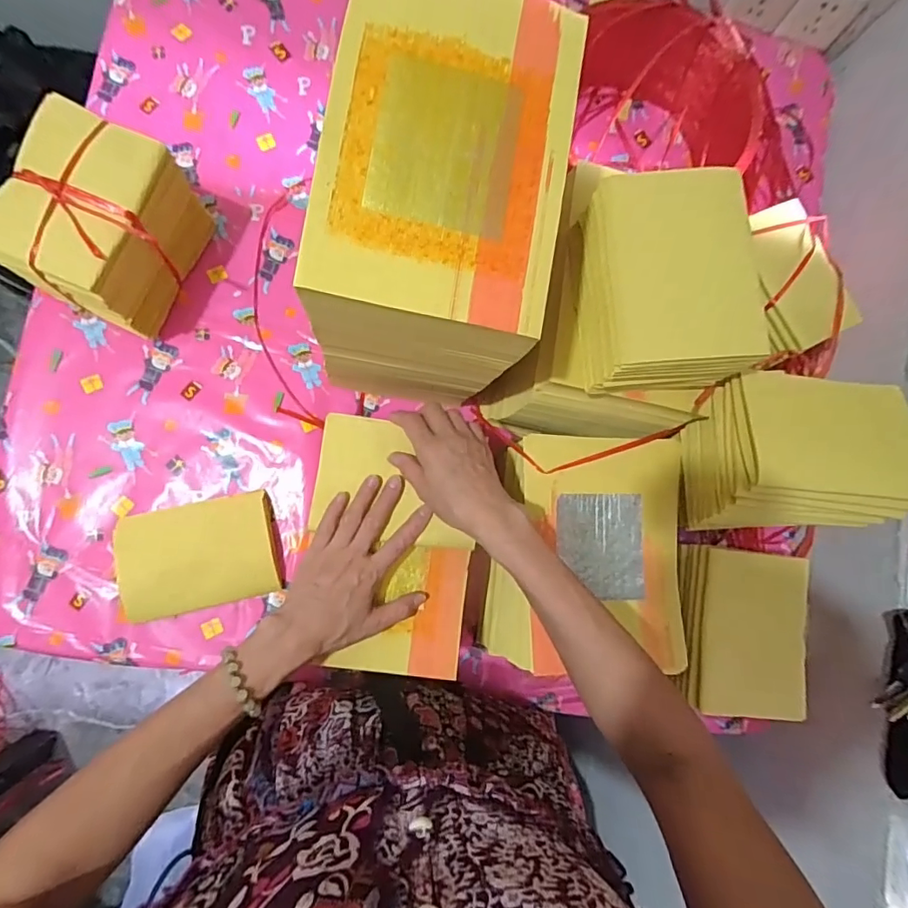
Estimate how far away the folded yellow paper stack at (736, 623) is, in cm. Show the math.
Edge pixels: (744, 550), (744, 719)
Actual span ~ 17.4 cm
Span in pixels = 719 - 550 = 169 px
Focal length ~ 510 px
Distance = focal length * actual span / span in pixels = 510 * 17.4 / 169 = 52.5 cm
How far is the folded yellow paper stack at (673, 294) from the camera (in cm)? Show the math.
Edge pixels: (673, 170), (673, 389)
Actual span ~ 19.1 cm
Span in pixels = 389 - 170 = 219 px
Distance = focal length * actual span / span in pixels = 510 * 19.1 / 219 = 44.5 cm
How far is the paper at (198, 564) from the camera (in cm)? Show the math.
Edge pixels: (114, 574), (279, 539)
Actual span ~ 19.1 cm
Span in pixels = sqrt((279 - 114)**2 + (574 - 539)**2) = 169 px
Distance = focal length * actual span / span in pixels = 510 * 19.1 / 169 = 57.6 cm
